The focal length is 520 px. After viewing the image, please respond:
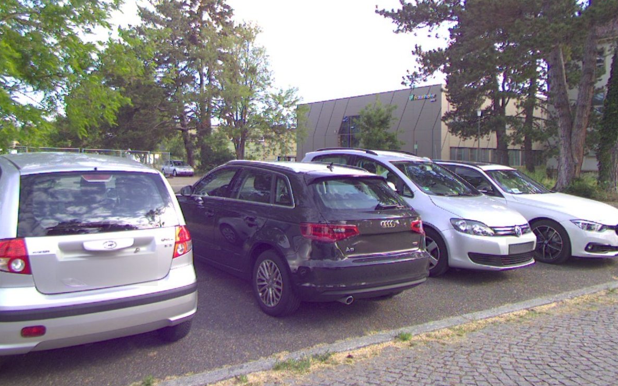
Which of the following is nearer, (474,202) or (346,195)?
(346,195)

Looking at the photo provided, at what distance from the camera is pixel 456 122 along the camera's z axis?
4741 cm

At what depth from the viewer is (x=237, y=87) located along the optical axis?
138 ft

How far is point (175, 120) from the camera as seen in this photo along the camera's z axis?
4823 centimetres

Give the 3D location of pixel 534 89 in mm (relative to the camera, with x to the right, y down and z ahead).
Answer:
(18005, -8106, 43692)

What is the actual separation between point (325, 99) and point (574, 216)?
226ft

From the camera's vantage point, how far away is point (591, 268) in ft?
26.5

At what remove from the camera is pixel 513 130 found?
1689 inches

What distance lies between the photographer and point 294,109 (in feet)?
148

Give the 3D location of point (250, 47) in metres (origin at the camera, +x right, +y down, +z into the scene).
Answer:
(-5.73, -13.71, 49.63)

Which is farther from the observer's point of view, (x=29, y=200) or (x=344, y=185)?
(x=344, y=185)

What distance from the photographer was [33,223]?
11.5 feet

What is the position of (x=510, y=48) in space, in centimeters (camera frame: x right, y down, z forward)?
(634, -444, 1707)

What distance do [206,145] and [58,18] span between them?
40.0 m

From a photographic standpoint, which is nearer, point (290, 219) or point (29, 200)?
point (29, 200)

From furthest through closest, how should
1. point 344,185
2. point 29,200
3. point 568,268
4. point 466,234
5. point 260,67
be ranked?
point 260,67 → point 568,268 → point 466,234 → point 344,185 → point 29,200

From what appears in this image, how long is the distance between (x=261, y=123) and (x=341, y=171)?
4094 centimetres

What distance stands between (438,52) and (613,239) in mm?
10988

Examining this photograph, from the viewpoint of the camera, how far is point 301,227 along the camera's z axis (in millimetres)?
4761

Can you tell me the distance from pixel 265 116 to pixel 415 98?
2423cm

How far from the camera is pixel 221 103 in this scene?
4690 centimetres

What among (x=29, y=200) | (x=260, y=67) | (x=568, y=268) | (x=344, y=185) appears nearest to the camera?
(x=29, y=200)

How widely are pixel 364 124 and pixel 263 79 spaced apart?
11.6 meters
